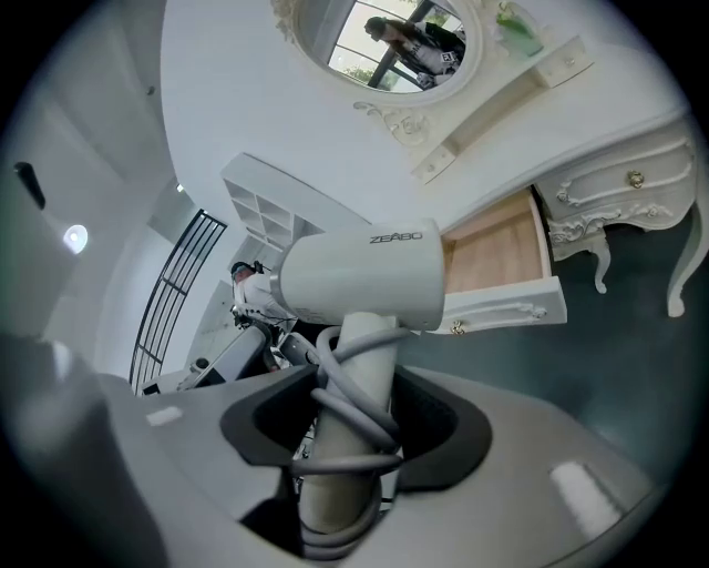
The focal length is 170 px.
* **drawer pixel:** [500, 250]
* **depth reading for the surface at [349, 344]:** 9 centimetres
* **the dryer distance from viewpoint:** 10 centimetres
